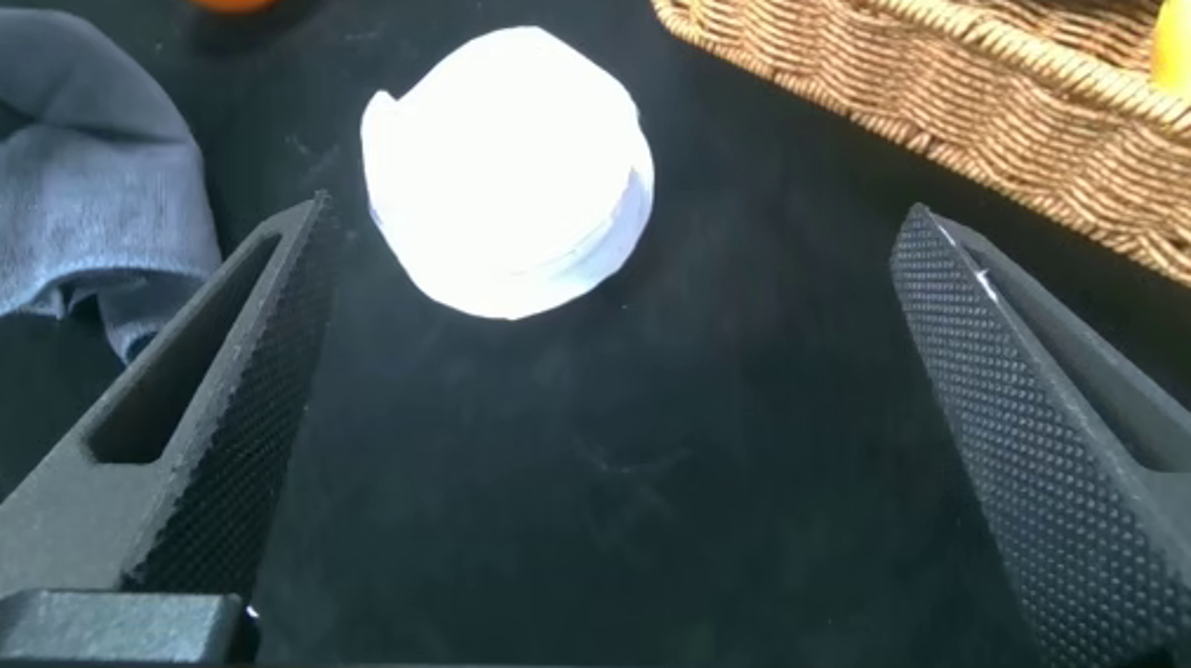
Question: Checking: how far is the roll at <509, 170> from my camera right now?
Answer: 266 millimetres

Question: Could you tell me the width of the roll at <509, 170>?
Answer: 99 millimetres

